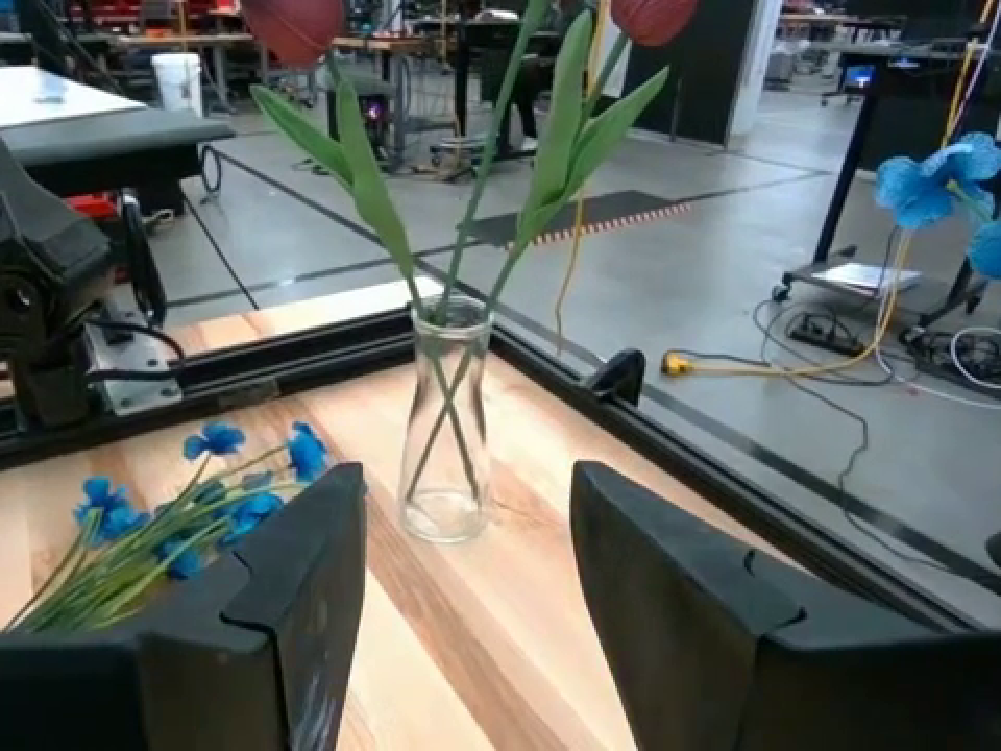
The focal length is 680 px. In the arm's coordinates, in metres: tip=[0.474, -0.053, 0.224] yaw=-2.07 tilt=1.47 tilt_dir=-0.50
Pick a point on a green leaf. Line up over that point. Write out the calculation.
Green leaf: pixel (328, 147)
Spot straight below the gripper: below the picture
Error right in the picture ≈ -0.047 m
Error up in the picture ≈ 0.244 m
Picture right, in the arm's axes = (cos(yaw), sin(yaw)) = (cos(-2.07), sin(-2.07)) = (-0.479, -0.878)
Picture up, in the arm's axes = (-sin(yaw), cos(yaw)) = (0.878, -0.479)
Move = error right * picture right + error up * picture up = -0.047 * (-0.479, -0.878) + 0.244 * (0.878, -0.479) = (0.237, -0.076) m
Target = tip + move = (0.474, -0.053) + (0.237, -0.076) = (0.711, -0.129) m
Length of the move = sqrt(0.237^2 + (-0.076)^2) = 0.249 m
Already lined up (within 0.02 m)? 0.249 >= 0.02, so no
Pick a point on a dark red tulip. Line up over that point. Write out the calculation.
Dark red tulip: pixel (657, 30)
Spot straight below the gripper: below the picture
Error right in the picture ≈ 0.092 m
Error up in the picture ≈ 0.212 m
Picture right, in the arm's axes = (cos(yaw), sin(yaw)) = (cos(-2.07), sin(-2.07)) = (-0.479, -0.878)
Picture up, in the arm's axes = (-sin(yaw), cos(yaw)) = (0.878, -0.479)
Move = error right * picture right + error up * picture up = 0.092 * (-0.479, -0.878) + 0.212 * (0.878, -0.479) = (0.142, -0.182) m
Target = tip + move = (0.474, -0.053) + (0.142, -0.182) = (0.616, -0.235) m
Length of the move = sqrt(0.142^2 + (-0.182)^2) = 0.231 m
Already lined up (within 0.02 m)? 0.231 >= 0.02, so no
